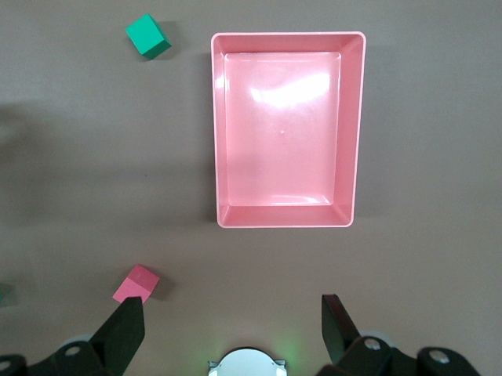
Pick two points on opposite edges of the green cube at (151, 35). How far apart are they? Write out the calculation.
Actual span ≈ 5.1 cm
Edge pixels: (135, 46), (160, 29)
Apparent span = √((160 − 135)² + (46 − 29)²) = 30 px
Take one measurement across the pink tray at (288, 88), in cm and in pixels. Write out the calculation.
Actual span ≈ 32.2 cm
Edge pixels: (288, 33), (289, 227)
Apparent span = √((289 − 288)² + (227 − 33)²) = 194 px
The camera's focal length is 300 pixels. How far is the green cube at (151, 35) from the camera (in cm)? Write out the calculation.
Distance = focal length × actual span / apparent span = 300 × 5.1 / 30 = 51.0 cm
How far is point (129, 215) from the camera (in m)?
0.641
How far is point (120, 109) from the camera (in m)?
0.589
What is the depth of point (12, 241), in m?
0.656
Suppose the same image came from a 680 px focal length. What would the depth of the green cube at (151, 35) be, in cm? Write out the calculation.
Distance = focal length × actual span / apparent span = 680 × 5.1 / 30 = 115.6 cm
